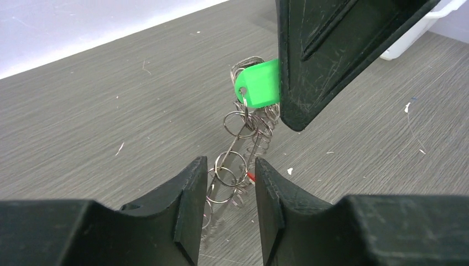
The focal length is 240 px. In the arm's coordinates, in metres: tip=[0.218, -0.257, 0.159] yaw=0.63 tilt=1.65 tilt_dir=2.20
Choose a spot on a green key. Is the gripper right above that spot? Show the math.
Green key: pixel (256, 83)
Going straight down, the gripper lands at: (235, 246)
Offset right in the image ~ 0.015 m
Offset up in the image ~ 0.012 m
Image right, in the arm's axes = (cos(yaw), sin(yaw)) = (cos(0.63), sin(0.63)) = (0.808, 0.589)
Image up, in the arm's axes = (-sin(yaw), cos(yaw)) = (-0.589, 0.808)
Move = offset right * image right + offset up * image up = 0.015 * (0.808, 0.589) + 0.012 * (-0.589, 0.808) = (0.005, 0.019) m
Target = tip + move = (0.218, -0.257) + (0.005, 0.019) = (0.223, -0.238) m
Length of the move = sqrt(0.005**2 + 0.019**2) = 0.01965 m
Lined up (within 0.02 m)? 0.01965 < 0.02, so yes
